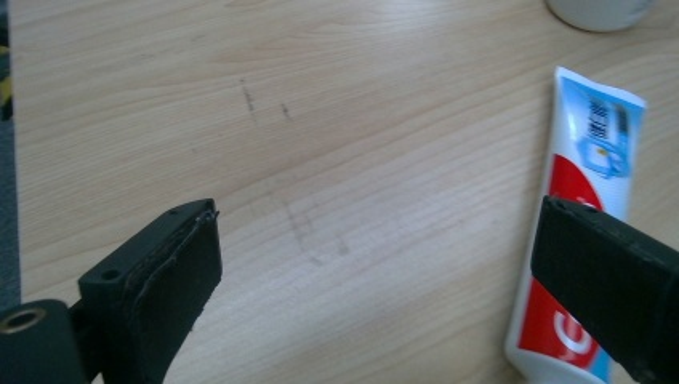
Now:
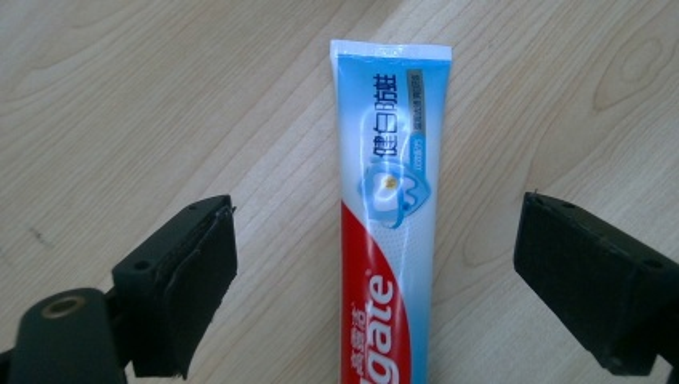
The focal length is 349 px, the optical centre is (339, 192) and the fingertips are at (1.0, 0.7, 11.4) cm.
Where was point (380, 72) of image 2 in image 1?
[593, 96]
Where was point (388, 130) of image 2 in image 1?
[600, 123]
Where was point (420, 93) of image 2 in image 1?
[624, 113]
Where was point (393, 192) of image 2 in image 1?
[604, 157]
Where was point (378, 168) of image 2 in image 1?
[592, 141]
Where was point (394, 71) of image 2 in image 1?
[603, 99]
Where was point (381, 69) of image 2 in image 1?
[594, 95]
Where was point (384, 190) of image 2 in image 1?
[597, 154]
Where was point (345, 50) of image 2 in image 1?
[567, 75]
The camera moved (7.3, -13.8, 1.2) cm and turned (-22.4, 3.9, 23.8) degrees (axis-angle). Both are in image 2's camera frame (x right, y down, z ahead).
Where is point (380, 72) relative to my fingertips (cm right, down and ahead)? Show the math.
Match in image 1: (593, 96)
Lens distortion: small
With the camera's turn undone = (593, 96) rotated by (22.4, -3.9, -23.8) degrees = (519, -190)
Shift in y = -190 - 72 = -262 px
Pixels from centre = -190 - 192 = -382 px
Depth = (focal length × move down - pixels from centre × move ahead) / shift = (349 × (-13.8) - (-382) × 1.2) / (-262) = (-4816.2 - (-458.4)) / (-262) = -4357.8 / (-262) = 16.6 cm
Right of the camera = (x - centre x) × depth / focal length = (380 - 339) × 16.6 / 349 = 2.0 cm
Down from the camera = (y - centre y) × depth / focal length = (72 - 192) × 16.6 / 349 = -5.7 cm
Offset = (right, down, depth) - fingertips = (2.0, -5.7, 16.6) - (1.0, 0.7, 11.4) = (1.0, -6.4, 5.2) cm
Between the fingers? no
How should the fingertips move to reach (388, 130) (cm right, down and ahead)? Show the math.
Match in image 1: (600, 123)
Lens distortion: small
With the camera's turn undone = (600, 123) rotated by (22.4, -3.9, -23.8) degrees = (533, -153)
Shift in y = -153 - 130 = -283 px
Pixels from centre = -153 - 192 = -345 px
Depth = (focal length × move down - pixels from centre × move ahead) / shift = (349 × (-13.8) - (-345) × 1.2) / (-283) = (-4816.2 - (-414)) / (-283) = -4402.2 / (-283) = 15.6 cm
Right of the camera = (x - centre x) × depth / focal length = (388 - 339) × 15.6 / 349 = 2.2 cm
Down from the camera = (y - centre y) × depth / focal length = (130 - 192) × 15.6 / 349 = -2.8 cm
Offset = (right, down, depth) - fingertips = (2.2, -2.8, 15.6) - (1.0, 0.7, 11.4) = (1.2, -3.5, 4.2) cm
Between the fingers? no
